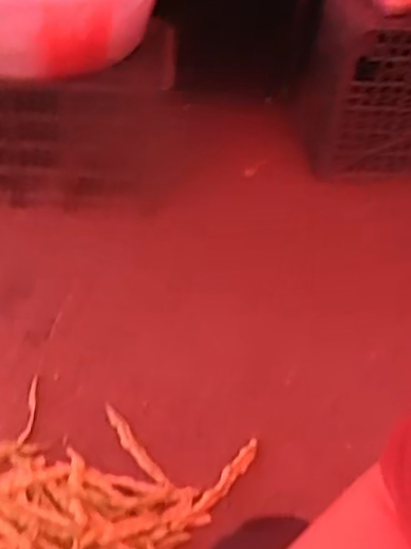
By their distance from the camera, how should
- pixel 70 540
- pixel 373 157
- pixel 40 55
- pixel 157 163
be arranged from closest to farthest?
pixel 70 540, pixel 40 55, pixel 157 163, pixel 373 157

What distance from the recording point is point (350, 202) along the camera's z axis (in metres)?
1.720

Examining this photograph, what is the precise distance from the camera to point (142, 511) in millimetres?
994

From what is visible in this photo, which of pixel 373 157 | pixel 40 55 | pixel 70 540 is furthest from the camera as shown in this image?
pixel 373 157

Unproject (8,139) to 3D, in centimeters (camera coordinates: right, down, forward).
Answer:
(-35.6, -24.1, 142.1)

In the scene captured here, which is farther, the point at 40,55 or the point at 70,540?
the point at 40,55

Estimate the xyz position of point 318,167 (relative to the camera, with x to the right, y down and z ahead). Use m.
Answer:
(0.233, -0.217, 1.683)

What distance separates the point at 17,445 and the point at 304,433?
430mm

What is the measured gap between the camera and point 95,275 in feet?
4.725

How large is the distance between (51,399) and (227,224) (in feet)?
2.063

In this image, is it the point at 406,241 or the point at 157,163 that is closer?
the point at 157,163

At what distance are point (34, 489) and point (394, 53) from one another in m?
1.146

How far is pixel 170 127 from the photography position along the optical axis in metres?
1.538

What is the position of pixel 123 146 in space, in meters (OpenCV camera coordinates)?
(-0.155, -0.233, 1.473)

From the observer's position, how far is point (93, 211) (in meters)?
1.491

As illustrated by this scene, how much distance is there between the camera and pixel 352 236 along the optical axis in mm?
1723

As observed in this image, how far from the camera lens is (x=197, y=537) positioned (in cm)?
99.0

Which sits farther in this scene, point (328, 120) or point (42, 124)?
point (328, 120)

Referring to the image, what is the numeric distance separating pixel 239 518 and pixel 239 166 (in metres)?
0.815

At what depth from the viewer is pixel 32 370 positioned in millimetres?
1179

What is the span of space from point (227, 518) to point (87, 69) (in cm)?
79.7

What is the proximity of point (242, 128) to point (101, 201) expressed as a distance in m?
0.348

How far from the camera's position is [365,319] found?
1.654 meters
